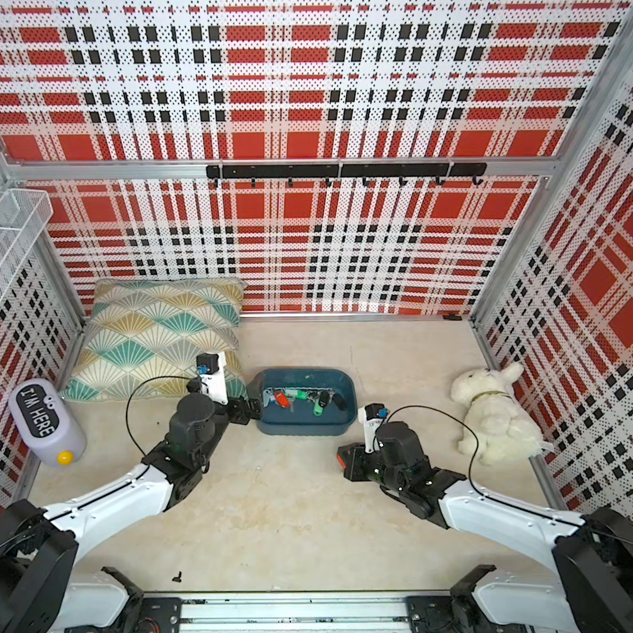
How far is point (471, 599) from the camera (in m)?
0.644
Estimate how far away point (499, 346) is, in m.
1.193
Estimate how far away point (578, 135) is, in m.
0.852
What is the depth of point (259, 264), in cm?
116.2
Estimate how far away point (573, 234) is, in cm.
90.7
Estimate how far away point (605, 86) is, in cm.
79.0
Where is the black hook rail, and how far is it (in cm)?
(439, 171), 93.4 cm
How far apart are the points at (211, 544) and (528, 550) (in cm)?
55.4
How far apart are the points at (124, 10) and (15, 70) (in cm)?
24.1
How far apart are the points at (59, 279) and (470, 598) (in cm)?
114.4
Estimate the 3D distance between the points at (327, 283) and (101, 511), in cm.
90.4
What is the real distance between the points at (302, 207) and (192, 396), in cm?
59.3
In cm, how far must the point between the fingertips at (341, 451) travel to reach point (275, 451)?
15.9
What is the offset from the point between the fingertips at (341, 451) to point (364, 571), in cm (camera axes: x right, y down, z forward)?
2.8, 21.1, -8.7
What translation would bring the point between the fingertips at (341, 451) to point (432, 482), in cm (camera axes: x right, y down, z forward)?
9.8, -0.4, -23.6
